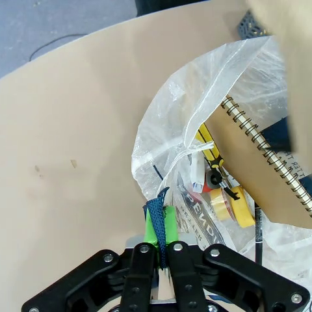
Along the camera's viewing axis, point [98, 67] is 0.35 m out.
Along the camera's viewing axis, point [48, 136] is 0.33 m out.
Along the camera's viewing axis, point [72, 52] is 0.35 m out.
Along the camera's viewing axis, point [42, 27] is 1.19 m out.
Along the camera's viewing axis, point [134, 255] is 0.10 m out.
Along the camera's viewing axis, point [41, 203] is 0.32 m out.
